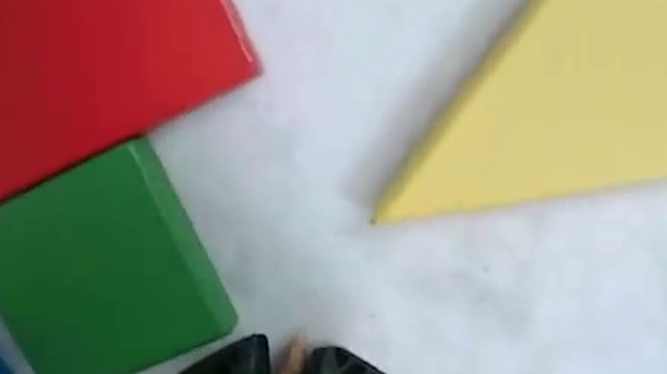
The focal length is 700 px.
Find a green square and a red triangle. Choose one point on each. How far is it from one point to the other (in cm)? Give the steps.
Green square: pixel (94, 265), depth: about 11.8 cm
Red triangle: pixel (90, 26), depth: about 11.1 cm
Gap in the image plane: about 3.8 cm
Depth gap = 11.8 - 11.1 = 0.7 cm
Straight-line distance = sqrt(gap in the image plane^2 + depth gap^2) = sqrt(3.8^2 + 0.7^2) = 3.9 cm
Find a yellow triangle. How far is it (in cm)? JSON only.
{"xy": [641, 68], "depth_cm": 10.3}
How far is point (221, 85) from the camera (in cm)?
11.0
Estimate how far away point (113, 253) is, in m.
0.117
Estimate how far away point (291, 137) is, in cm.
11.8
